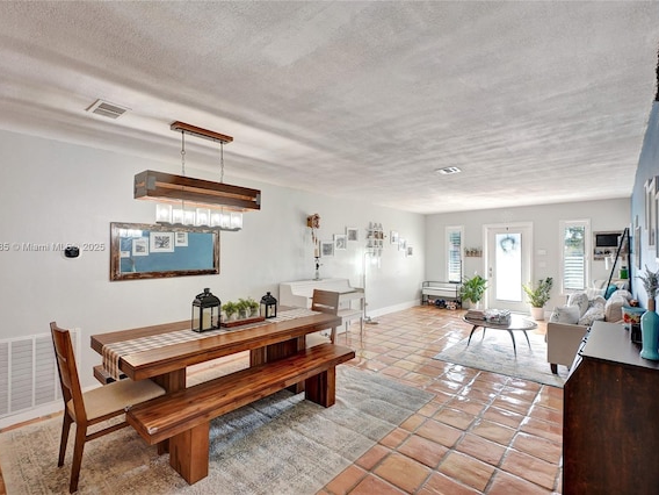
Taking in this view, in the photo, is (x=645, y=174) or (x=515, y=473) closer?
(x=515, y=473)

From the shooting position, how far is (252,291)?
465 centimetres

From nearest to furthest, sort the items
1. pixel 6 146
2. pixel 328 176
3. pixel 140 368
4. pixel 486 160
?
pixel 140 368 → pixel 6 146 → pixel 486 160 → pixel 328 176

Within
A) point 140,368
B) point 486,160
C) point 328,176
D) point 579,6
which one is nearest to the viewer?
point 579,6

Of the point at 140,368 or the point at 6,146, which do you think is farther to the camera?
the point at 6,146

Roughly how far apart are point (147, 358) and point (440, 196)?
5247 millimetres

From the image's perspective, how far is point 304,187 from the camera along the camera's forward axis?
520 centimetres

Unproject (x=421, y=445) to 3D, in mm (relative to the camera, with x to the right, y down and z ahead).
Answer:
(674, 1449, 2479)

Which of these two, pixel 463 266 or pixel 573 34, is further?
pixel 463 266

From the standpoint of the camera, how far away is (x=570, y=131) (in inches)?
111

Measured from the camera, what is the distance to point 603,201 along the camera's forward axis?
6386 millimetres

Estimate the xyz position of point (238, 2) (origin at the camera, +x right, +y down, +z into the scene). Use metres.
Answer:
(-0.37, -0.99, 1.37)

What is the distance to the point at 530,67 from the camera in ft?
6.08

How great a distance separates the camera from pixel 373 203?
694 cm

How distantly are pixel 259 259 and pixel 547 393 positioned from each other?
144 inches

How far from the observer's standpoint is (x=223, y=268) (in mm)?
4279

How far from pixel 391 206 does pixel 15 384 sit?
20.7ft

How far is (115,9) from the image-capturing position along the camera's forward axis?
1393mm

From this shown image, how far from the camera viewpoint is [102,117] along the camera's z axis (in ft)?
8.24

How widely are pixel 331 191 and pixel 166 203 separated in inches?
130

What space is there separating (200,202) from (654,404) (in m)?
2.92

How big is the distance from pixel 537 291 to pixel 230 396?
676cm

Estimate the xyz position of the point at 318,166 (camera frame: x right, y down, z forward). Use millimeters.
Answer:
(-130, -936, 3925)
